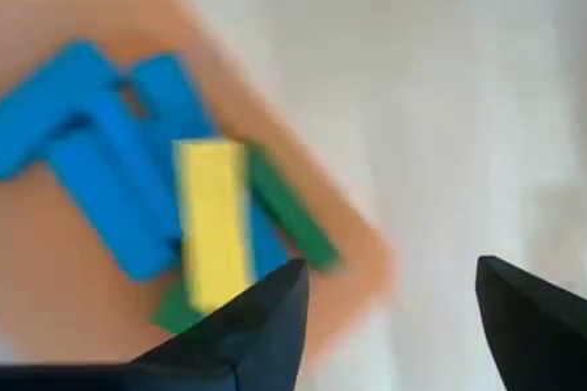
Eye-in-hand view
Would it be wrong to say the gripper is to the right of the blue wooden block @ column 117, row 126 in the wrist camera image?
no
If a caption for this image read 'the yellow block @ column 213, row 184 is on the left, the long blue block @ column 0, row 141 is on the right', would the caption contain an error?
yes
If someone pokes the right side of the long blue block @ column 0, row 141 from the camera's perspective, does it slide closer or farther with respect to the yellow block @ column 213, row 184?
farther
